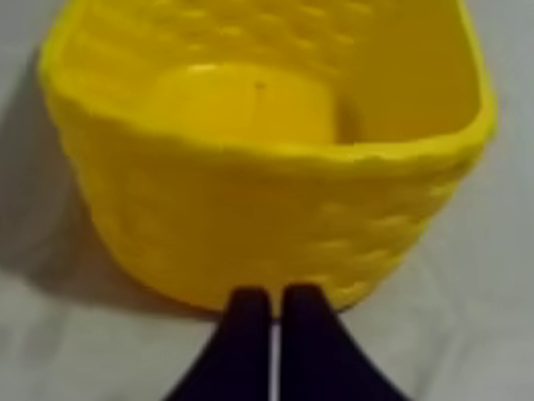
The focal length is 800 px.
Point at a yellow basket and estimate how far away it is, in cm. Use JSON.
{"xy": [267, 84], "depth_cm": 50.5}
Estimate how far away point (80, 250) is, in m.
0.379
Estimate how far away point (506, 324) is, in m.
0.377
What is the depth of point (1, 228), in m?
0.385
